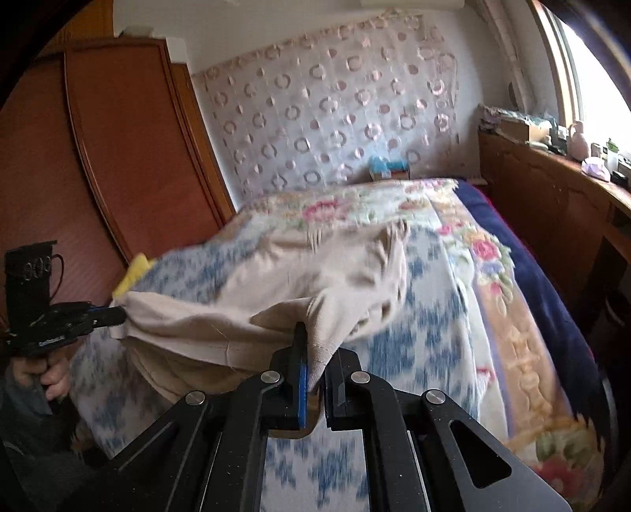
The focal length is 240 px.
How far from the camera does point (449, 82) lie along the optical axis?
4.362ft

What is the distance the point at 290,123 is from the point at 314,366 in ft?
7.169

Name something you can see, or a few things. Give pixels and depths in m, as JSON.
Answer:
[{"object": "curtain", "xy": [335, 110], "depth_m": 1.726}]

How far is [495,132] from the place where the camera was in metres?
1.261

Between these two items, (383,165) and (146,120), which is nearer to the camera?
(146,120)

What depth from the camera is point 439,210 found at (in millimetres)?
1047

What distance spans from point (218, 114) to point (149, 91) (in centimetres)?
116.4

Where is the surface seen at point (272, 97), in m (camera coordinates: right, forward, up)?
(-0.355, 1.712, 1.448)

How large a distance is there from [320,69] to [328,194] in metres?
1.125

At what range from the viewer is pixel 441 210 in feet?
3.380

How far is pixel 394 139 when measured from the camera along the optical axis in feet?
5.827

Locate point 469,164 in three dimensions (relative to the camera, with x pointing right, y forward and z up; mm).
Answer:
(1341, 1690, 896)

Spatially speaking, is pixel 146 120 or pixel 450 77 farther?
pixel 450 77

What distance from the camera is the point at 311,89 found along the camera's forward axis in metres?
1.634

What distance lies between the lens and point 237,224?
137.9 cm

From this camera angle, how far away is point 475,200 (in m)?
1.059

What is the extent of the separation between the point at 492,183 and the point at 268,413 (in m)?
2.106

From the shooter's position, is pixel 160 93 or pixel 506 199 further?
pixel 506 199
